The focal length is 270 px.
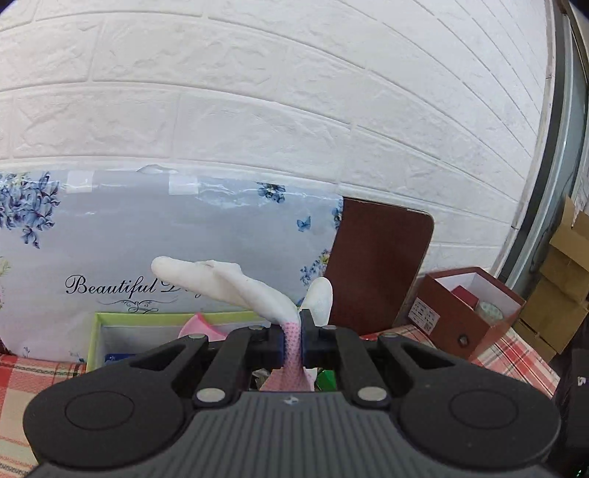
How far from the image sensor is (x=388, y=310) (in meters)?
0.477

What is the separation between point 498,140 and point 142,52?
25.84 inches

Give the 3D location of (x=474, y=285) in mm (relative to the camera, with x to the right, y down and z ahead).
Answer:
(511, 103, 635)

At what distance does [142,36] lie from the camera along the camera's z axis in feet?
0.558

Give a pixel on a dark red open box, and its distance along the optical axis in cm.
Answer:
(467,313), 41.1 cm

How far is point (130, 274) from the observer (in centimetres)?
25.6

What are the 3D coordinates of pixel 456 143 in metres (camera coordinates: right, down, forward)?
(0.290, -0.186, 0.391)

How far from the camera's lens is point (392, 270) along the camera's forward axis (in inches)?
16.86

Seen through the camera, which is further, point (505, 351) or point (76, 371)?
point (505, 351)

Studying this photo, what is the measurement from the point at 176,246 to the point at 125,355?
0.161 meters

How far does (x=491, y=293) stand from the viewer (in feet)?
1.912

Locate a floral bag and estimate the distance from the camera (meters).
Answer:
(147, 235), 0.247 meters

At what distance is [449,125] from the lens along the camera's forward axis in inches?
14.40

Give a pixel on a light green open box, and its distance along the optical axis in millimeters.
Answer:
(96,327), 242 millimeters

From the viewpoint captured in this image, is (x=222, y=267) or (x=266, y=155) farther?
(x=266, y=155)

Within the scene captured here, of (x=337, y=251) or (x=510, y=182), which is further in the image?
(x=510, y=182)

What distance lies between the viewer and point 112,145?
212mm

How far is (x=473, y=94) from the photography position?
35.5cm

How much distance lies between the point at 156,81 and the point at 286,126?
0.483ft

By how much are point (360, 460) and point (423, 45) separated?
17.58 inches
